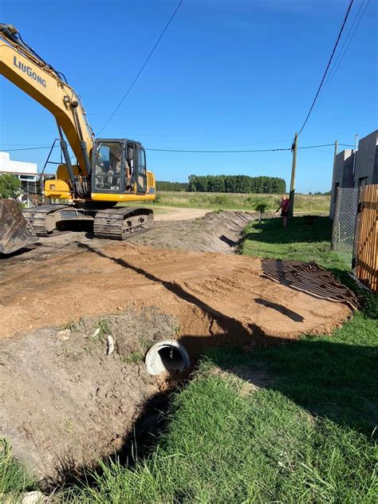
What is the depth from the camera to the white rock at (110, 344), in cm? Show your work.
Opposite edges: (110, 334), (110, 354)
Physical span across the view ≈ 31.0 cm
Apparent span = 354 - 334 = 20 px
Focal length ≈ 390 px
Depth = focal length · physical span / apparent span = 390 · 31.0 / 20 = 604.5 cm
